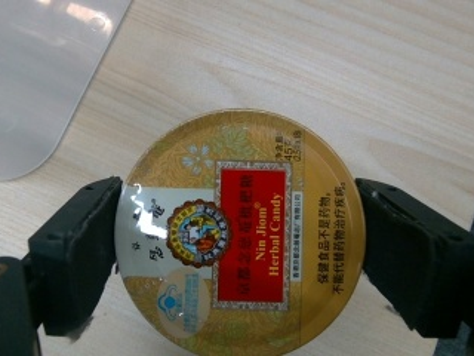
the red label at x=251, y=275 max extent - 31 millimeters.
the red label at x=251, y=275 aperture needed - 12 millimeters.
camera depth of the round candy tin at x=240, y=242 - 76 millimeters.
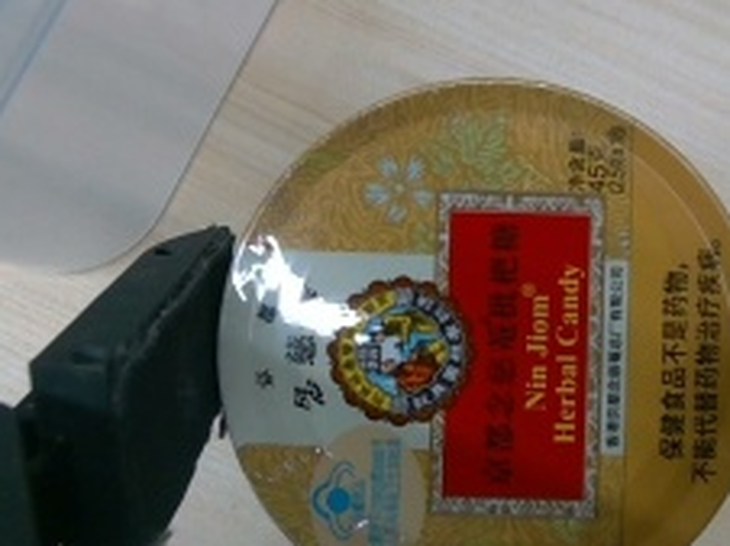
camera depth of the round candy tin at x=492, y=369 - 76 millimeters.
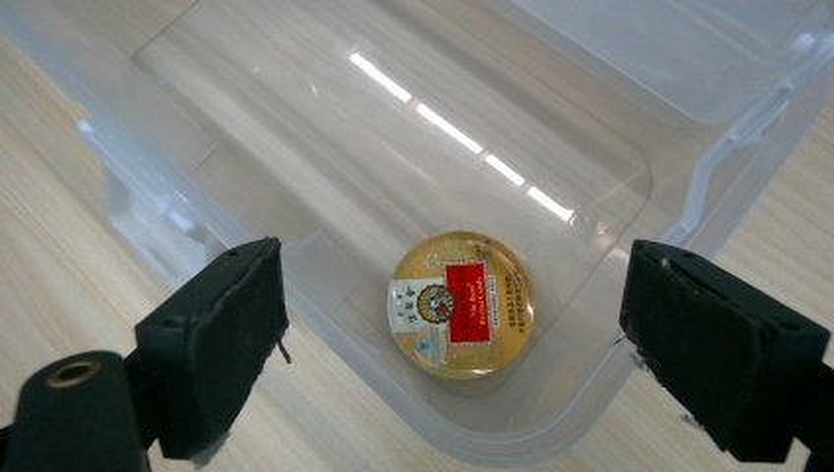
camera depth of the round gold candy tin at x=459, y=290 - 198 millimeters.
